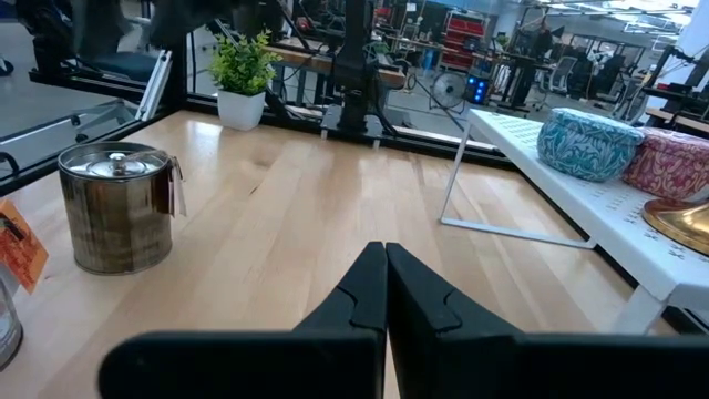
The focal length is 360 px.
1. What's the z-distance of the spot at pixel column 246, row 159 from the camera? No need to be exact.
roughly 55 cm
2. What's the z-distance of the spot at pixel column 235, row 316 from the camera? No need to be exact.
roughly 28 cm
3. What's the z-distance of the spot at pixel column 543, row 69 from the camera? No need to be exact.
roughly 370 cm
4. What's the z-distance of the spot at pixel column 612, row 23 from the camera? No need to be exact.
roughly 350 cm
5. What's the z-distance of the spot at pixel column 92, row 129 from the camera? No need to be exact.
roughly 54 cm
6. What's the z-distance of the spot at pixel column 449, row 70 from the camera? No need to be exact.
roughly 377 cm
